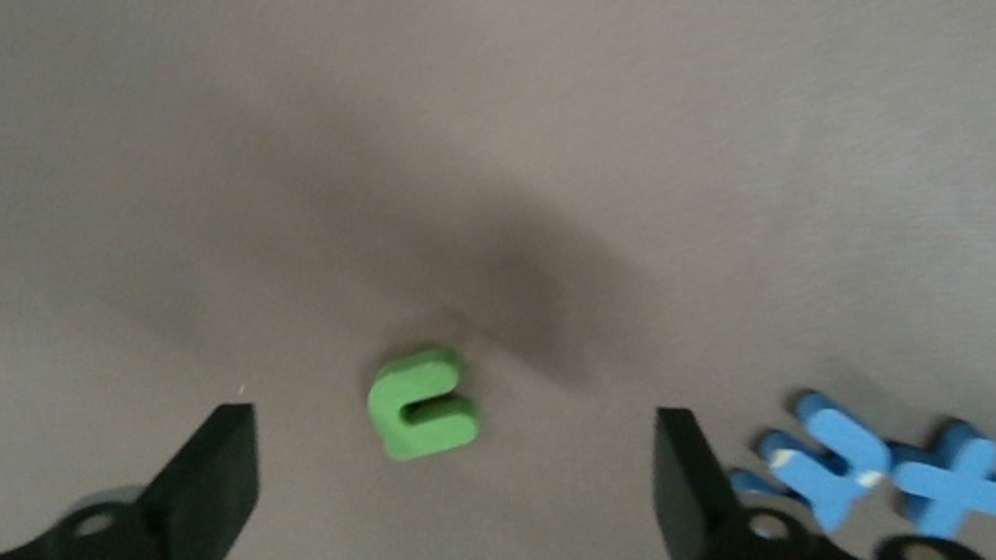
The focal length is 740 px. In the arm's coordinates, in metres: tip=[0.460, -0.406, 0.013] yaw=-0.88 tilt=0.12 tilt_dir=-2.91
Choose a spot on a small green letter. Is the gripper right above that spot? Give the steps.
Small green letter: pixel (423, 402)
Going straight down, the gripper lands at: (462, 417)
Gap right in the picture ≈ -0.011 m
Gap up in the picture ≈ 0.001 m
Picture right, in the arm's axes = (cos(yaw), sin(yaw)) = (cos(-0.88), sin(-0.88)) = (0.637, -0.771)
Picture up, in the arm's axes = (-sin(yaw), cos(yaw)) = (0.771, 0.637)
Move = gap right × picture right + gap up × picture up = -0.011 × (0.637, -0.771) + 0.001 × (0.771, 0.637) = (-0.006, 0.009) m
Goal = tip + move = (0.460, -0.406) + (-0.006, 0.009) = (0.454, -0.397) m
Distance to move = √((-0.006)² + 0.009²) = 0.011 m
Lined up (within 0.02 m)? 0.011 < 0.02, so yes
